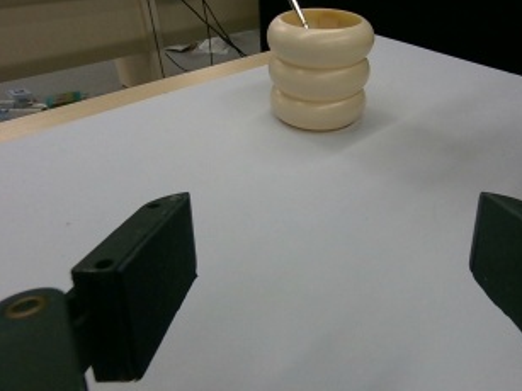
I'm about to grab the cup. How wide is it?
0.097 meters
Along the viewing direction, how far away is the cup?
0.327 meters
